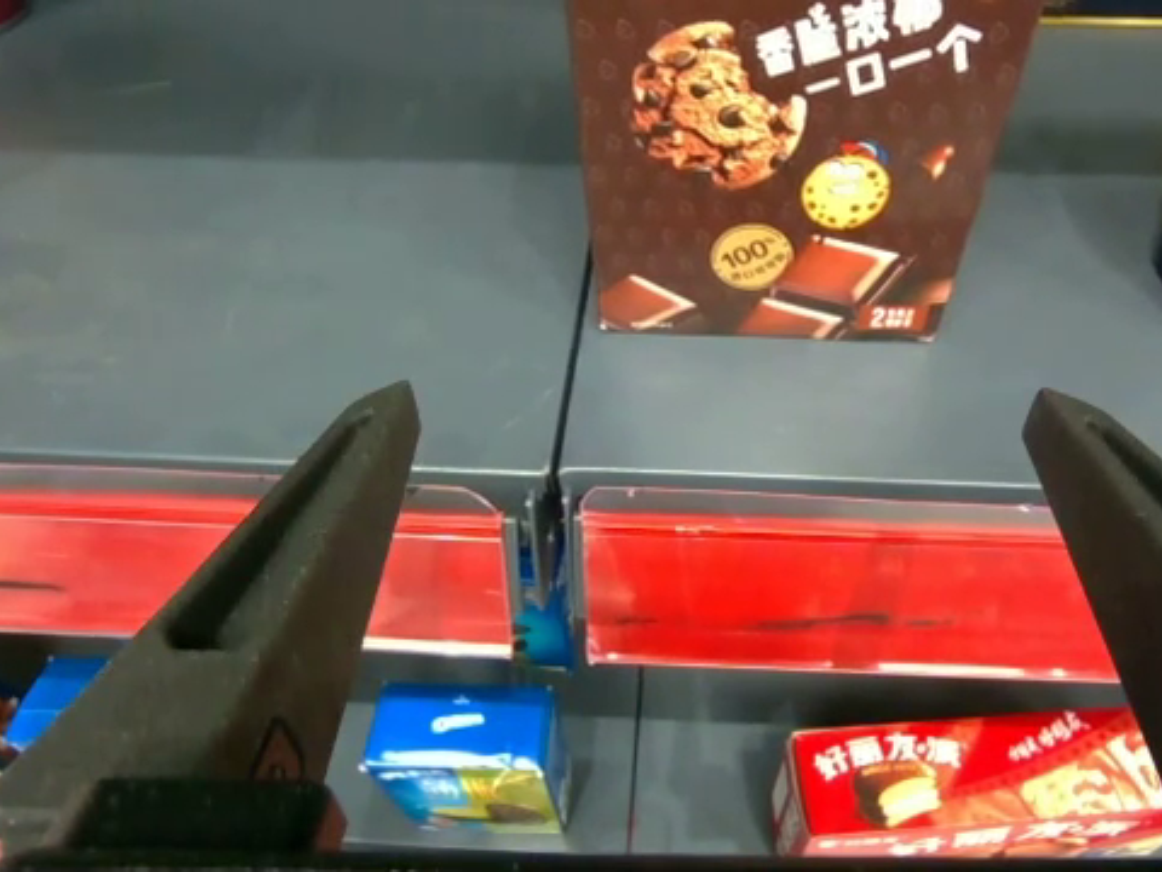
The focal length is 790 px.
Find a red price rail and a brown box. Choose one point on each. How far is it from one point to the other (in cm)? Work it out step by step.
Red price rail: at (737, 580), depth ≈ 19.2 cm
Brown box: at (790, 119), depth ≈ 17.4 cm
Difference in the image plane ≈ 10.5 cm
Depth difference = 19.2 − 17.4 = 1.8 cm
Distance = √(difference in the image plane² + depth difference²) = √(10.5² + 1.8²) = 10.7 cm
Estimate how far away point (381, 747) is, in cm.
43.1
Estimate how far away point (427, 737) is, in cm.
43.4
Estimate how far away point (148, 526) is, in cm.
19.6
